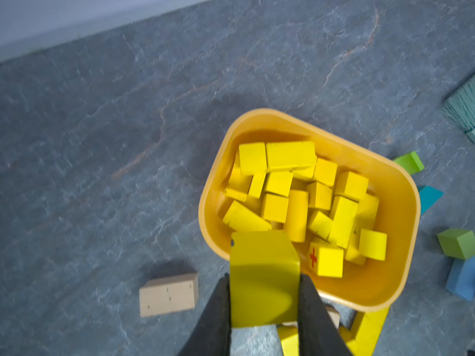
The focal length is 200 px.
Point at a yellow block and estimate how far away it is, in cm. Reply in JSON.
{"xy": [264, 257], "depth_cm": 8.3}
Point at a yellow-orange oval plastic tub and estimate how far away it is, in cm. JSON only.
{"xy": [368, 287], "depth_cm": 24.0}
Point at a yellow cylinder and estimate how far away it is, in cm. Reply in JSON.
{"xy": [295, 221], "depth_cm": 25.4}
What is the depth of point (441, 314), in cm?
29.2
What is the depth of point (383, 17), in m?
0.351
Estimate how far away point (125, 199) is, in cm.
26.3
